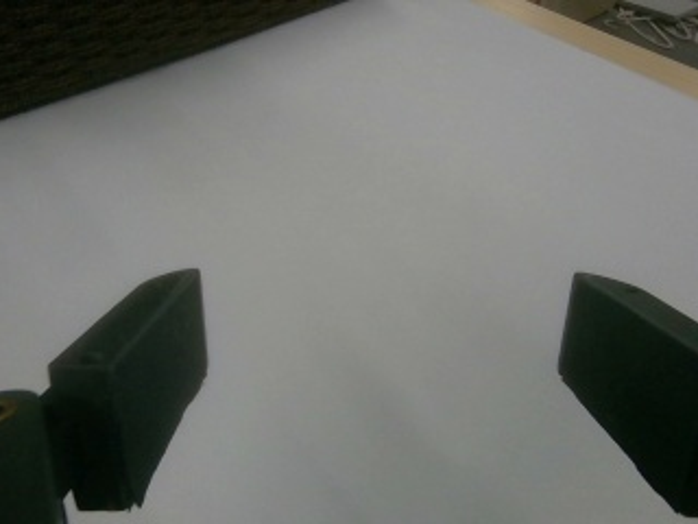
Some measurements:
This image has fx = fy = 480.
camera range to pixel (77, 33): 33 centimeters
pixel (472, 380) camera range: 22 centimeters
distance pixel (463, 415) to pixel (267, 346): 9 centimeters
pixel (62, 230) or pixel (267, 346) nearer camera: Pixel (267, 346)
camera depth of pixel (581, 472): 19 centimeters
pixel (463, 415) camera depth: 21 centimeters
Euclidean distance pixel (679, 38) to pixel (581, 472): 228 centimeters
